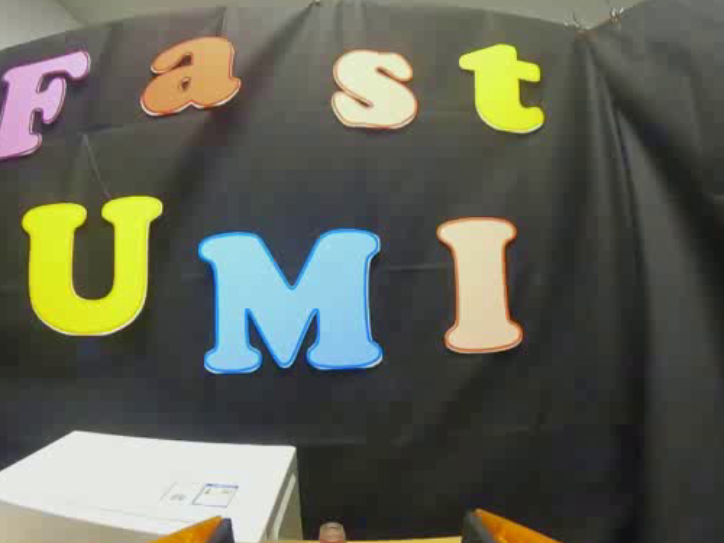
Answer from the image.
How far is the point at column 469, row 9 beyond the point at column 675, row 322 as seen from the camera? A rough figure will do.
Roughly 27 centimeters
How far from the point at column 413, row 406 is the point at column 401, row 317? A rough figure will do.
Roughly 20 centimeters
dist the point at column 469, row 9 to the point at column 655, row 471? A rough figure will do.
Roughly 124 centimeters
